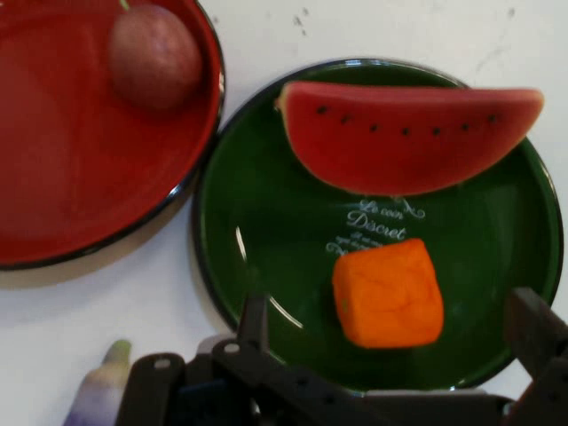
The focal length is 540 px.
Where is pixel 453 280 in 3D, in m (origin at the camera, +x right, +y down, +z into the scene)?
(0.106, 0.043, 0.341)

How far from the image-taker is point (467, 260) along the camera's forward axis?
13.62 inches

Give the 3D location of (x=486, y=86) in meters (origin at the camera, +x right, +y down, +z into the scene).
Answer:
(0.149, -0.093, 0.399)

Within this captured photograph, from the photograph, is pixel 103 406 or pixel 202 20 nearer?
pixel 103 406

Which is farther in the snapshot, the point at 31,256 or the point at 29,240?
the point at 29,240

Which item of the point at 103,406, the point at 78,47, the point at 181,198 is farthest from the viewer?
the point at 78,47

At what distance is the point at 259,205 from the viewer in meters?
0.35

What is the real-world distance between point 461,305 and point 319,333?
0.09 meters

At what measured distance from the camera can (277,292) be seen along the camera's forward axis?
334 mm

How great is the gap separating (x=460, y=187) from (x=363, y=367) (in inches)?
5.49

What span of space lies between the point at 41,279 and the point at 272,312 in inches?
5.73

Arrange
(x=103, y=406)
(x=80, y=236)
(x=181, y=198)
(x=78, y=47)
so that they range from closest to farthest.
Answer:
(x=103, y=406), (x=80, y=236), (x=181, y=198), (x=78, y=47)

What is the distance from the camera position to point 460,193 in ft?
1.19

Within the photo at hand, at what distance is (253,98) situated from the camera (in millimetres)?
351

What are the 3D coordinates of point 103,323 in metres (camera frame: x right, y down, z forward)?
(-0.110, 0.067, 0.328)

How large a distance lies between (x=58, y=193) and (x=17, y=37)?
0.14 m

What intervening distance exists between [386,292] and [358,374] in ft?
0.18

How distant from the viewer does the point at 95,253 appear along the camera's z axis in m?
0.34

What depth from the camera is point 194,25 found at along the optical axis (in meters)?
0.37

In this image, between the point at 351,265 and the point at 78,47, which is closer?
the point at 351,265

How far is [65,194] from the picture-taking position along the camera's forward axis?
356mm

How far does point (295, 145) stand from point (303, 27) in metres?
0.14

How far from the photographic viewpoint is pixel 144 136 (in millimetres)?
374
